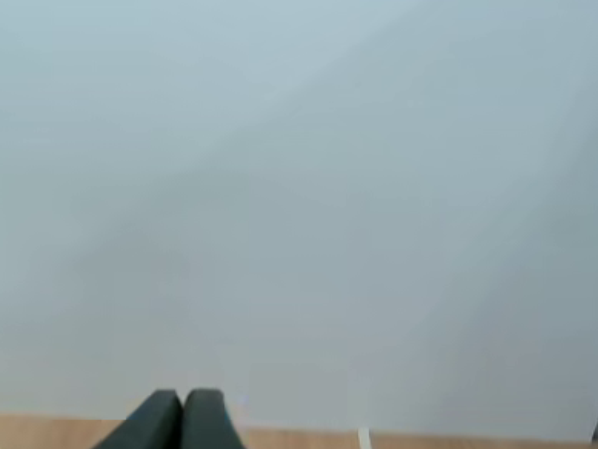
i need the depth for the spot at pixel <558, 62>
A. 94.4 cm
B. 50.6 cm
B
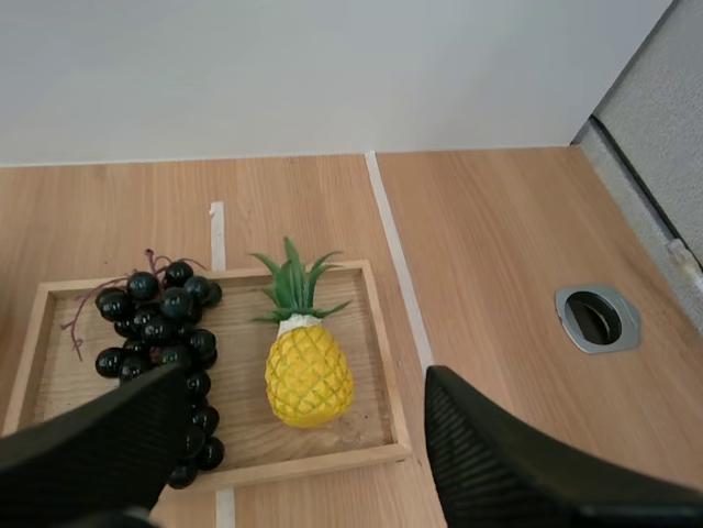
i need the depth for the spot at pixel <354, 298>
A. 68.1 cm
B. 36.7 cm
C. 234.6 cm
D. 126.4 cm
B
